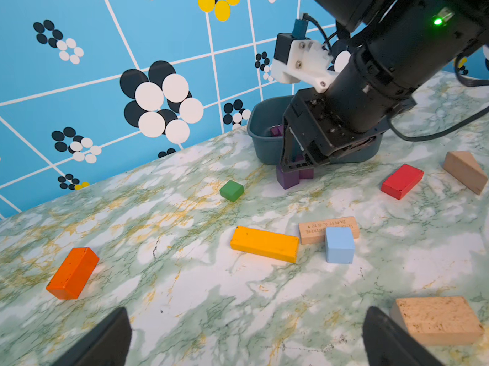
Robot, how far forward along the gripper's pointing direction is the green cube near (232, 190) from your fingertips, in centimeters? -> 30.0 cm forward.
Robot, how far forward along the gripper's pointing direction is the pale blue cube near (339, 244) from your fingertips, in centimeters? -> 16.1 cm forward.
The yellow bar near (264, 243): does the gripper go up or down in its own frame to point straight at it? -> Shift down.
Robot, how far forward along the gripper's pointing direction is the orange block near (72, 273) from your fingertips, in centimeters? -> 17.6 cm forward.
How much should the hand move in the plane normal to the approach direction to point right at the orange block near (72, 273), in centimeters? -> Shift 22.9 cm left and 16.0 cm down.
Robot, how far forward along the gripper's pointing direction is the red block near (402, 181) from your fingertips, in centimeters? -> 25.6 cm forward.
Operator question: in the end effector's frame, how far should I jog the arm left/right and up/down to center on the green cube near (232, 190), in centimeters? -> It's 1.5 cm left and 10.6 cm down.
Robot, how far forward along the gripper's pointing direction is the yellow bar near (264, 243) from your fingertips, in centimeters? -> 19.0 cm forward.
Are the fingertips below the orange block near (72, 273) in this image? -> Yes.
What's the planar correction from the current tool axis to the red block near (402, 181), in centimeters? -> Shift 23.8 cm right and 7.0 cm down.
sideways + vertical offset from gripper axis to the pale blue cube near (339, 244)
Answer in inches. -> You'd move 4.6 in right and 4.0 in down.
